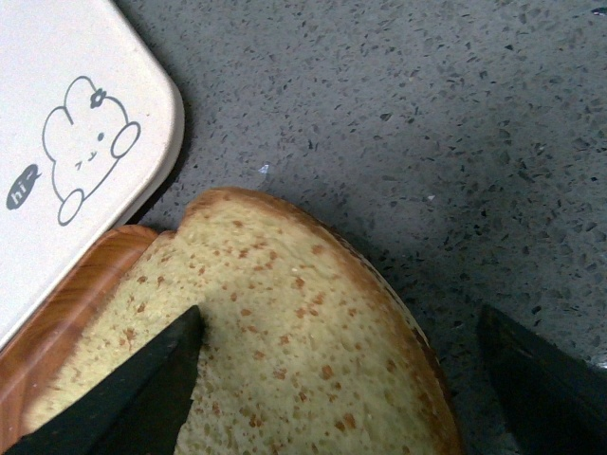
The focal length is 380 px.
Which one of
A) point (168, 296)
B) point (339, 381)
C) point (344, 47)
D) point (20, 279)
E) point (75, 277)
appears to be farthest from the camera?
point (20, 279)

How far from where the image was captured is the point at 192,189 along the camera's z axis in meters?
0.158

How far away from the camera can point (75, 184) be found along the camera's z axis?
190 millimetres

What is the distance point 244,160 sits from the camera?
0.486 feet

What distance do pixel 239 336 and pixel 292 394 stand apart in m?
0.020

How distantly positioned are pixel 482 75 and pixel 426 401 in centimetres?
9.5

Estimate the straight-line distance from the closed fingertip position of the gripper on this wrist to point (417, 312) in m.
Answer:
0.028

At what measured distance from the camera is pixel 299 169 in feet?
0.448

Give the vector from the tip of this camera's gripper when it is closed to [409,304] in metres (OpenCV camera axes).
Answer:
(0.023, -0.001, 0.012)

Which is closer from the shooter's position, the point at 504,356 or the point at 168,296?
the point at 504,356

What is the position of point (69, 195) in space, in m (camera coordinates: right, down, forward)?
(-0.119, -0.018, 0.191)

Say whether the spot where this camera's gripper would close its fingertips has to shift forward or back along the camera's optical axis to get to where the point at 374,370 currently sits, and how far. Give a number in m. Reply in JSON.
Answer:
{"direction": "back", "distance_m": 0.022}

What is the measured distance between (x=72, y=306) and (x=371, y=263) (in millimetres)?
141

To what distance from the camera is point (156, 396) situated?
0.080 metres

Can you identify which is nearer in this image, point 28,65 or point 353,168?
point 353,168

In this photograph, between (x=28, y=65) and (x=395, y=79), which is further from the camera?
(x=28, y=65)

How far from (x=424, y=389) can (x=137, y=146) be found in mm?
156

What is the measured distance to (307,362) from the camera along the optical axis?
86 mm

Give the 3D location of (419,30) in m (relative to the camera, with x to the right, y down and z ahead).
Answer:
(0.039, -0.067, 0.125)

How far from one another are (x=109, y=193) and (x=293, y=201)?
9.7 cm

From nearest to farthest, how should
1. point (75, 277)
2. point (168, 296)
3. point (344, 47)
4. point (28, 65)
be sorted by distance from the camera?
1. point (168, 296)
2. point (344, 47)
3. point (75, 277)
4. point (28, 65)

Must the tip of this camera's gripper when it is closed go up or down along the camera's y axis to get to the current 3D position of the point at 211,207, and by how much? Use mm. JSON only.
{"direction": "up", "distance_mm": 29}

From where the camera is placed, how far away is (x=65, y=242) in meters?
0.186

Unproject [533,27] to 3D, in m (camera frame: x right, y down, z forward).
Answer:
(0.067, -0.060, 0.110)

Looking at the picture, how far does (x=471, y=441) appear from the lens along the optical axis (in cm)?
9.8

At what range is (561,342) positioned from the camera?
95mm
